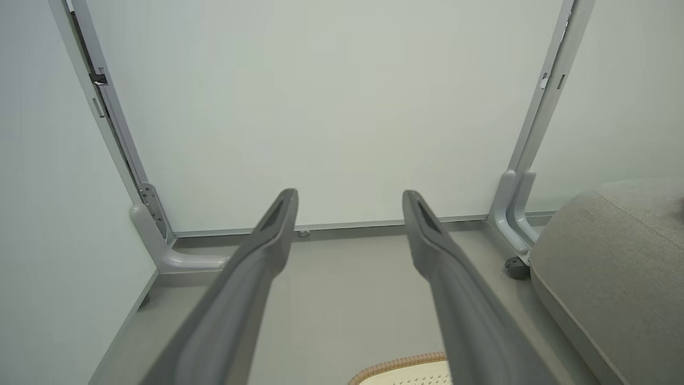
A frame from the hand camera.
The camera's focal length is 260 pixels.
Q1. How far off is pixel 142,143 from whoever took this picture?
A1. Approx. 22.8 inches.

Q2. How far off is pixel 118,192 from whoever took this picture?
A2. Approx. 19.2 inches.

Q3. How far off is pixel 68,306 from whoever took this picture?
A3. Approx. 14.5 inches.

Q4. How far off is pixel 173,278 from whoever took this picture?
A4. Approx. 26.1 inches.

